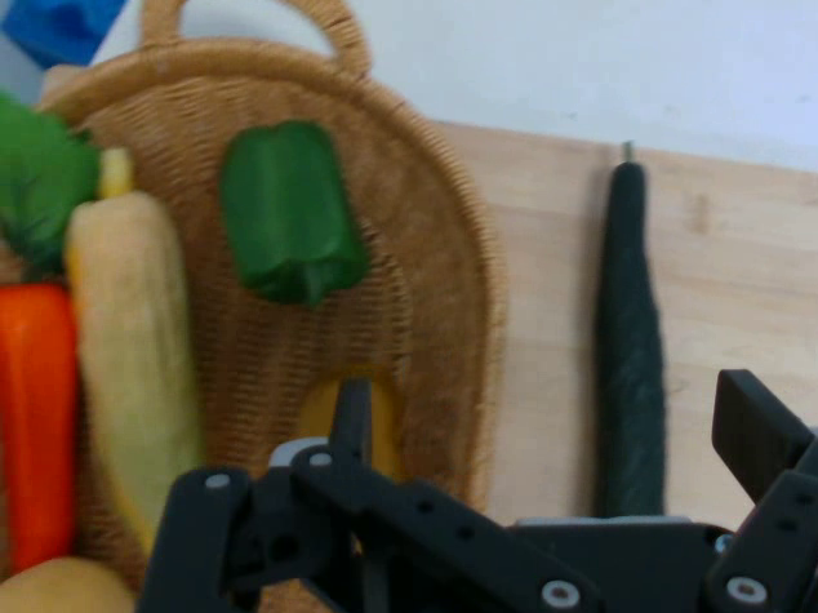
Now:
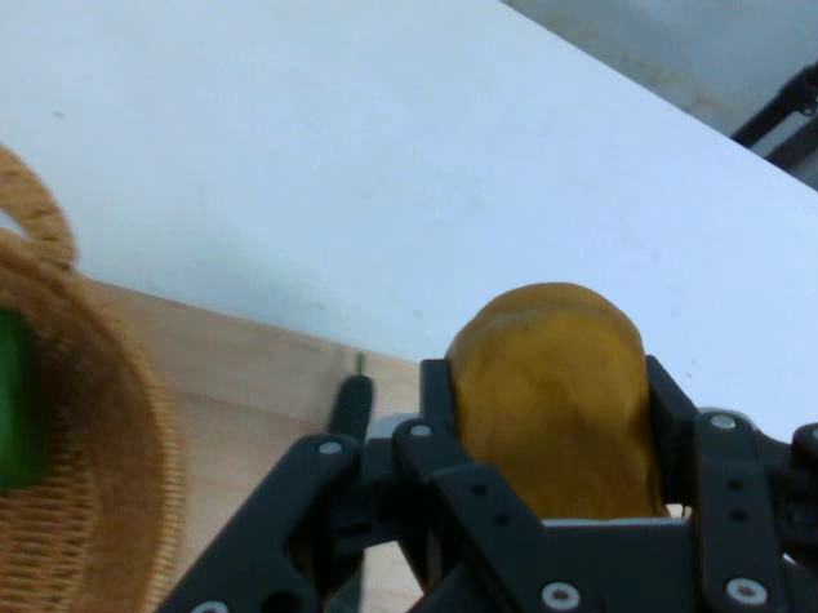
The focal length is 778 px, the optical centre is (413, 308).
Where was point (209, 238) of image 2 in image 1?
[462, 60]
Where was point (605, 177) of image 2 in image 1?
out of view
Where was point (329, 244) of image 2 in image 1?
[577, 48]
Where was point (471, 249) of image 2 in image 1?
[725, 31]
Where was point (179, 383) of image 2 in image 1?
hidden
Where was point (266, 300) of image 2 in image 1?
[523, 111]
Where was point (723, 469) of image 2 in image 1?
on the gripper
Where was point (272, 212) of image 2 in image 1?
[517, 26]
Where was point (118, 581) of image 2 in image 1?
[440, 357]
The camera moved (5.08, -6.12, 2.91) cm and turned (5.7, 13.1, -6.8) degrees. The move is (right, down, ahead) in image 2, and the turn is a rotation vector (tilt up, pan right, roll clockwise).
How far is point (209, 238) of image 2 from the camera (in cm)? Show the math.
Same point in image 1: (462, 60)
Lens distortion: small
With the camera's turn undone = (462, 60) rotated by (-5.7, -13.1, 6.8) degrees = (308, 138)
Shift in y = 138 - 238 = -100 px
Pixels from centre = 138 - 308 = -170 px
Depth = (focal length * move down - pixels from centre * move ahead) / shift = (778 * (-6.12) - (-170) * 2.91) / (-100) = (-4761.36 - (-494.7)) / (-100) = -4266.66 / (-100) = 42.7 cm
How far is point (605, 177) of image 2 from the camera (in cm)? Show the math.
Same point in image 1: out of view, so can't triangulate
Depth: about 50.2 cm
